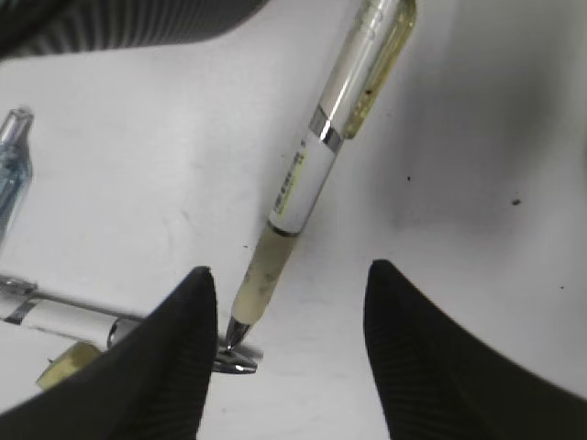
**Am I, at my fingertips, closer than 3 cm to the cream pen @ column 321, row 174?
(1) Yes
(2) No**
2

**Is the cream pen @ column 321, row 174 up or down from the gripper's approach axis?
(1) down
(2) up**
2

